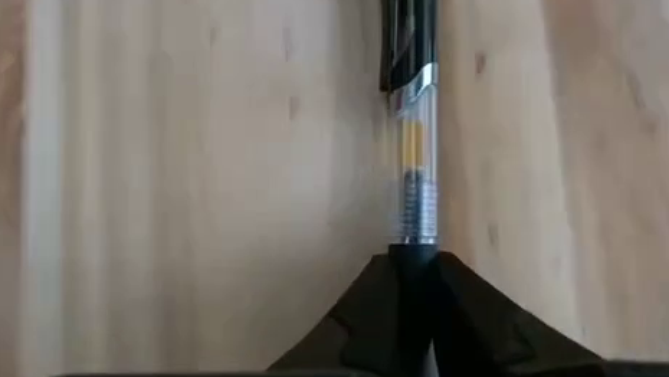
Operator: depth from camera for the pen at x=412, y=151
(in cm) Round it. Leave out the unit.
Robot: 10
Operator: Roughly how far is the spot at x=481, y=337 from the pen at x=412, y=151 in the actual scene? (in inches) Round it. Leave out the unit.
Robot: 2
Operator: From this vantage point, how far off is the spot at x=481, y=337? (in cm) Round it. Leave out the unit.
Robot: 6
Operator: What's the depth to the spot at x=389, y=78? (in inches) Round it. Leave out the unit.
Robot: 4
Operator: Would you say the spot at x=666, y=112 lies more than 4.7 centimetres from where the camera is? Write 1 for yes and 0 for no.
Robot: 1
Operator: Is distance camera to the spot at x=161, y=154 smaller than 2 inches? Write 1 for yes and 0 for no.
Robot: 0
